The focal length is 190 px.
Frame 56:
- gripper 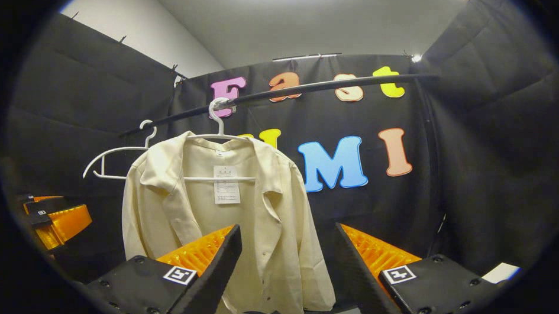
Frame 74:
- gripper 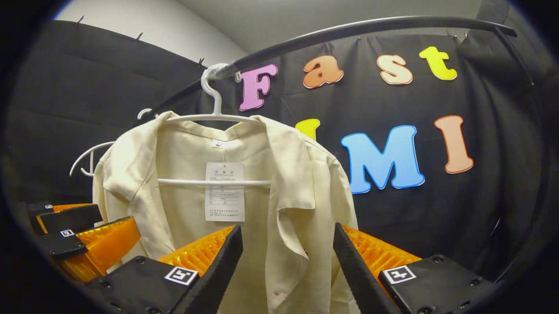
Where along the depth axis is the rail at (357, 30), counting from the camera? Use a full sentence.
The rail at (357, 30) lies at roughly 14.4 cm from the camera.
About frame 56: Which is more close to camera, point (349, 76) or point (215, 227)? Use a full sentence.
Of point (349, 76) and point (215, 227), the shallower in depth is point (215, 227).
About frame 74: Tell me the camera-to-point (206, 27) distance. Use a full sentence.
Point (206, 27) appears at a camera distance of 153.9 cm.
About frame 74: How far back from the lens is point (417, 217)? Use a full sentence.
The range from the camera to point (417, 217) is 58.6 cm.
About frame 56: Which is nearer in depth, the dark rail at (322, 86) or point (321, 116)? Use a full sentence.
Of the two, the dark rail at (322, 86) and point (321, 116), the one nearest the camera is the dark rail at (322, 86).
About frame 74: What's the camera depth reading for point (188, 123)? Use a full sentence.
From where the picture was taken, point (188, 123) is about 23.7 cm away.
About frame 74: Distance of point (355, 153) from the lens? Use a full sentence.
From where the picture was taken, point (355, 153) is about 74.4 cm away.
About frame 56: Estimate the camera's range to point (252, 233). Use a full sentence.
The z-distance from the camera to point (252, 233) is 37.2 cm.
